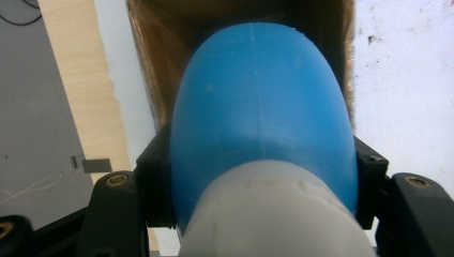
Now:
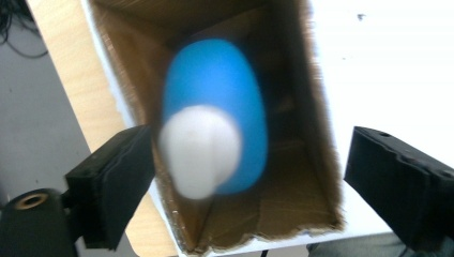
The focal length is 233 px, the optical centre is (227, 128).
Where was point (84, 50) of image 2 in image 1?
[85, 29]
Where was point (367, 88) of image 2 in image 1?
[370, 108]
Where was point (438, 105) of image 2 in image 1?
[432, 133]
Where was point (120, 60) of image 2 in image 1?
[148, 54]
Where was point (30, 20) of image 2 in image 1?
out of view
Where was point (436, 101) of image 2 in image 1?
[431, 128]
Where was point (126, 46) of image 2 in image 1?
[154, 39]
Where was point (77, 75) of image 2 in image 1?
[74, 54]
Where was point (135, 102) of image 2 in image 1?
[158, 100]
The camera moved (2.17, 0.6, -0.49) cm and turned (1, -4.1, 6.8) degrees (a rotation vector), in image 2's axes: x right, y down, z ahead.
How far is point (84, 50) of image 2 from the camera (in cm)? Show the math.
Same point in image 1: (85, 29)
Lens distortion: small
Without the rotation = (85, 29) rotated by (-1, 4.1, -6.8) degrees = (98, 53)
Disparity in x = 98 − 84 = 14 px
Pixels from centre = 98 − 227 = -129 px
Depth = (focal length × move right − pixels from centre × move ahead) ÷ disparity = (233 × 2.17 − (-129) × (-0.49)) ÷ 14 = (505.61 − 63.21) ÷ 14 = 442.4 ÷ 14 = 31.6 cm
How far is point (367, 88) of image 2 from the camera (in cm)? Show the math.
Same point in image 1: (370, 108)
Lens distortion: small
Without the rotation = (370, 108) rotated by (-1, 4.1, -6.8) degrees = (390, 93)
Disparity in x = 390 − 367 = 23 px
Pixels from centre = 390 − 227 = 163 px
Depth = (focal length × move right − pixels from centre × move ahead) ÷ disparity = (233 × 2.17 − 163 × (-0.49)) ÷ 23 = (505.61 − (-79.87)) ÷ 23 = 585.48 ÷ 23 = 25.5 cm
